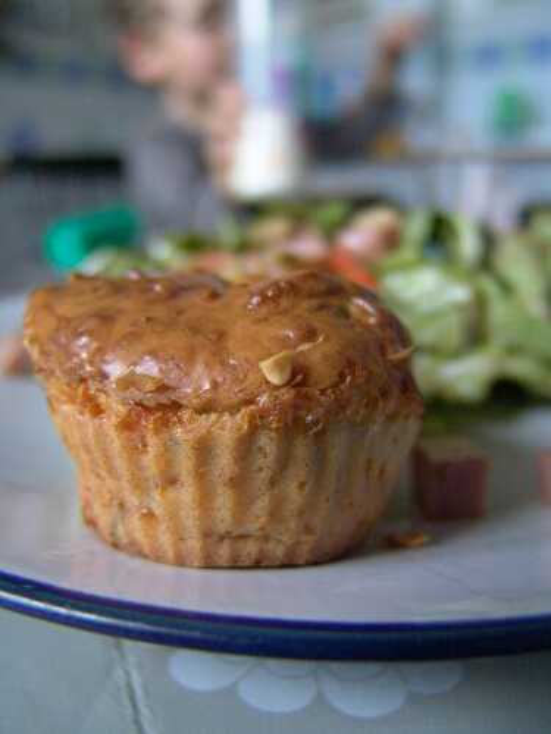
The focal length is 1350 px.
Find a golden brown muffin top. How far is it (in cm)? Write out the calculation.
Position in the image: (225, 342)
Edge pixels: (25, 328), (407, 357)
Apparent size = sqrt((407 - 25)^2 + (357 - 328)^2) = 383 px
Real size ≈ 6.8 cm
Depth = focal length * real size / apparent size = 1350 * 6.8 / 383 = 24.0 cm
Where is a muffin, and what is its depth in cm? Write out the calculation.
Position in the image: (228, 413)
Edge pixels: (37, 372), (407, 448)
Apparent size = sqrt((407 - 37)^2 + (448 - 372)^2) = 378 px
Real size ≈ 6.7 cm
Depth = focal length * real size / apparent size = 1350 * 6.7 / 378 = 23.9 cm
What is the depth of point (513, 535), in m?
0.25
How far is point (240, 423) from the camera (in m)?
0.23
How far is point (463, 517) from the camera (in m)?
0.26
